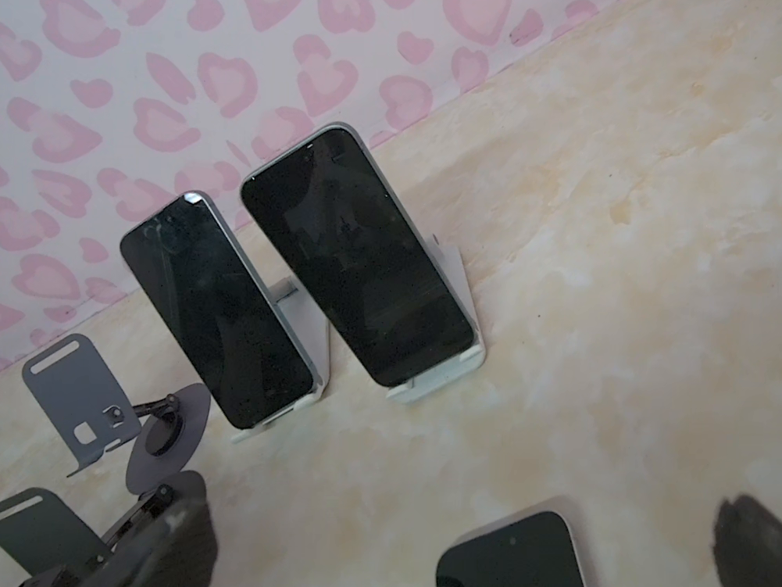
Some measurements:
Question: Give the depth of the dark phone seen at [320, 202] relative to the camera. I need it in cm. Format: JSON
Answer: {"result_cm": 28.0}

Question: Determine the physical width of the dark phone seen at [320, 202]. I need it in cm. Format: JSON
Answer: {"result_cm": 6.9}

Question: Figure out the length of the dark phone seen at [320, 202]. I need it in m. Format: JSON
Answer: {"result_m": 0.143}

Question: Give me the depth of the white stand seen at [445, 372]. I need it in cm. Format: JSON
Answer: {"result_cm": 32.2}

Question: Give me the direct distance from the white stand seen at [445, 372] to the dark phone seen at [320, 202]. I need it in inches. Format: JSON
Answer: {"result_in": 4.8}

